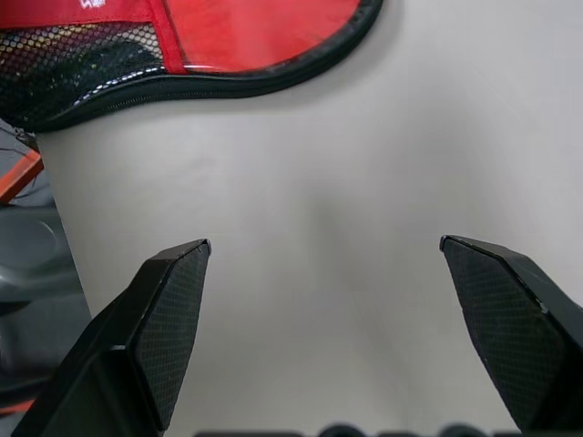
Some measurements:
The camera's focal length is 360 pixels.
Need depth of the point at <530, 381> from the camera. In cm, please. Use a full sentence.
The estimated depth of the point at <530, 381> from the camera is 6.7 cm.
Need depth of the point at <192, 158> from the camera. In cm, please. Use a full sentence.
The estimated depth of the point at <192, 158> from the camera is 20.0 cm.
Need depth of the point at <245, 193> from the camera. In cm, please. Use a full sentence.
The estimated depth of the point at <245, 193> from the camera is 19.8 cm.
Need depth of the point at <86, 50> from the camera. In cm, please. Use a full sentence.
The estimated depth of the point at <86, 50> from the camera is 19.4 cm.
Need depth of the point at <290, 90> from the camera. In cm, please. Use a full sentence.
The estimated depth of the point at <290, 90> from the camera is 20.7 cm.
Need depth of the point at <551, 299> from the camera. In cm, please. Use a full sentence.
The estimated depth of the point at <551, 299> from the camera is 6.5 cm.
